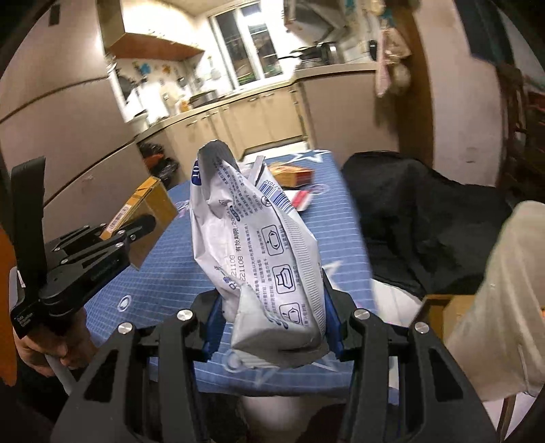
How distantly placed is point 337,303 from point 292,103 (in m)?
2.60

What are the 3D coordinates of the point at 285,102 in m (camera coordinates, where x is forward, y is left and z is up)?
(2.203, -0.137, 1.469)

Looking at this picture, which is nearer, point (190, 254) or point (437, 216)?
point (190, 254)

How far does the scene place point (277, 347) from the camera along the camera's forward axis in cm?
8.0

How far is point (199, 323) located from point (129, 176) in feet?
2.82

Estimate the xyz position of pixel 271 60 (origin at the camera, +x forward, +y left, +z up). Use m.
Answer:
(2.303, 0.041, 2.343)

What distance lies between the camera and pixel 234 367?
174mm

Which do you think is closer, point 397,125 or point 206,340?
point 206,340

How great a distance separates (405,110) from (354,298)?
3.503 ft

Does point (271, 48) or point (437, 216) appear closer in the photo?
point (437, 216)

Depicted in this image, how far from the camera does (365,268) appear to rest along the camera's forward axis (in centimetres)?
22.9

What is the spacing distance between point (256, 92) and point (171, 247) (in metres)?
2.42

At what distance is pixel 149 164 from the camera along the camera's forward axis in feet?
3.39

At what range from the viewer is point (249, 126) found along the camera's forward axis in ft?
8.01

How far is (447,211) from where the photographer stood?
661 mm

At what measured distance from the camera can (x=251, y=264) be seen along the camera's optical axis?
3.70 inches

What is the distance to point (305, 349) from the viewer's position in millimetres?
85
